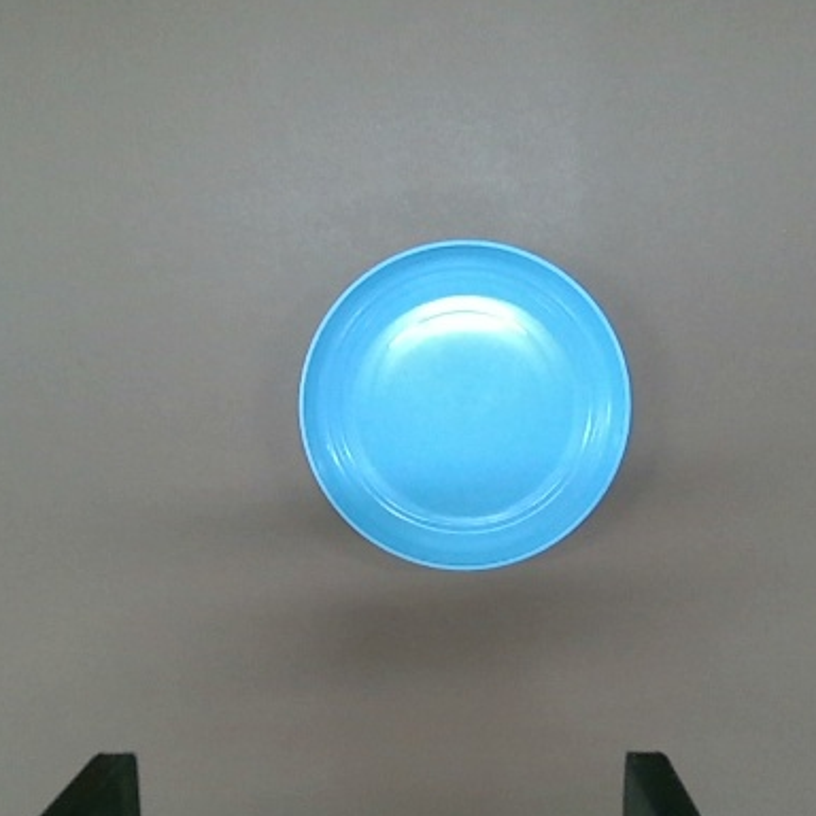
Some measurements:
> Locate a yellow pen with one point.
This photo doesn't show any yellow pen.
> Determine how far the end effector tips are from the blue plate at <464, 406>.
359mm.
